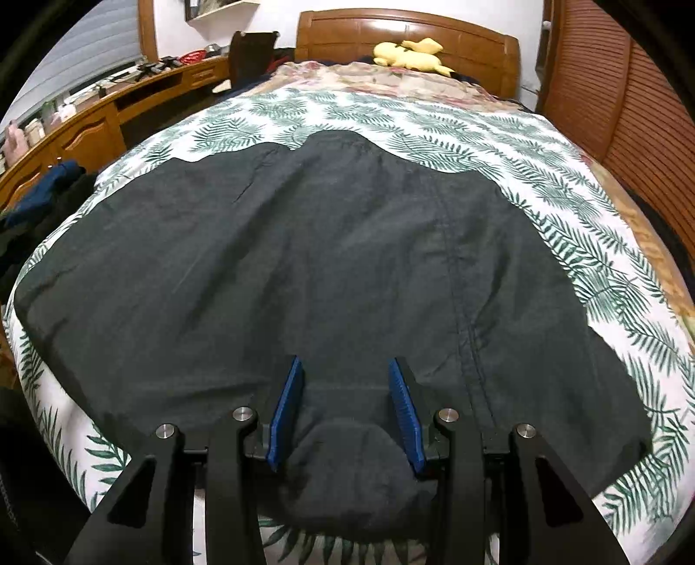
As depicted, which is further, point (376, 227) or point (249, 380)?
point (376, 227)

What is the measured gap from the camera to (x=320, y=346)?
126mm

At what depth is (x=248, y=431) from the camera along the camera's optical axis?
2.70 inches

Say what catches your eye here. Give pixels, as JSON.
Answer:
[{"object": "desk", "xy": [86, 126]}, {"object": "garment", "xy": [303, 239]}]

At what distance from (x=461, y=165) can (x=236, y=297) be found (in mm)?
339

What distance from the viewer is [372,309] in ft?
0.455

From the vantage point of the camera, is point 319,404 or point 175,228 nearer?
point 319,404

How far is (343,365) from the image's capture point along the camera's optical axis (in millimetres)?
121

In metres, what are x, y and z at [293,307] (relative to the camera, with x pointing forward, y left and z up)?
(0.139, 0.027, -0.009)

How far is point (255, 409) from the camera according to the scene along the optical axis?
78 millimetres

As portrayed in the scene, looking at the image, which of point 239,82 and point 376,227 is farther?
point 239,82

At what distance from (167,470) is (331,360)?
0.087 meters

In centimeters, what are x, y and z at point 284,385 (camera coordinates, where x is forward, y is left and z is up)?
(9.2, 2.2, -3.4)

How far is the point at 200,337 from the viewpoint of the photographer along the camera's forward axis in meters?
0.121

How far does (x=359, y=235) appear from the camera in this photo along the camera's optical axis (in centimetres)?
16.8

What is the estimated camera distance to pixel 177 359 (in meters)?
0.112

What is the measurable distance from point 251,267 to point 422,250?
10.4 cm

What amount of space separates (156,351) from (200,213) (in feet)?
0.428
